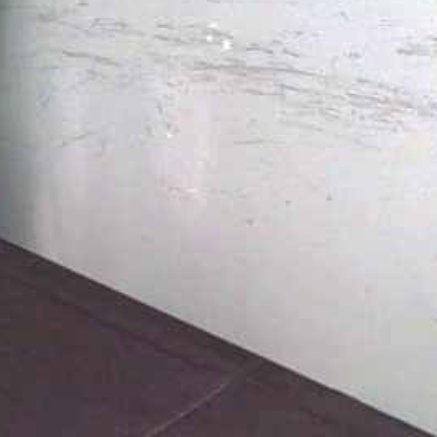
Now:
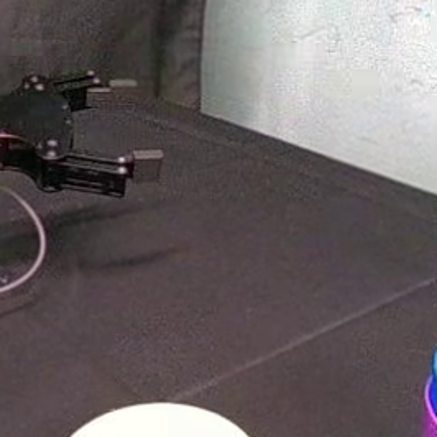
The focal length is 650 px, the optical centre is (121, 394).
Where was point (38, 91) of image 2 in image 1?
out of view
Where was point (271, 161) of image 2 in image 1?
[28, 283]
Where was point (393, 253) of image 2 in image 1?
[132, 394]
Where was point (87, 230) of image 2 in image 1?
out of view
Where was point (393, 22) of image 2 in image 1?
[150, 133]
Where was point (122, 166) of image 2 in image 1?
out of view
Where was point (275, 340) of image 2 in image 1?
out of view
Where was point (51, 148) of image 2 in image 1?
out of view
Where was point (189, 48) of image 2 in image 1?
out of view
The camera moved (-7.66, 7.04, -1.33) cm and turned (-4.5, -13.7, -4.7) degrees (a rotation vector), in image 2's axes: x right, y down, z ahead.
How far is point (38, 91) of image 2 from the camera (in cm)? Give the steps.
In image 1: out of view, so can't triangulate
Estimated depth ≈ 40.8 cm
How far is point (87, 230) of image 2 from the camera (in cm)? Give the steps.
In image 1: out of view, so can't triangulate
Estimated depth ≈ 52.6 cm
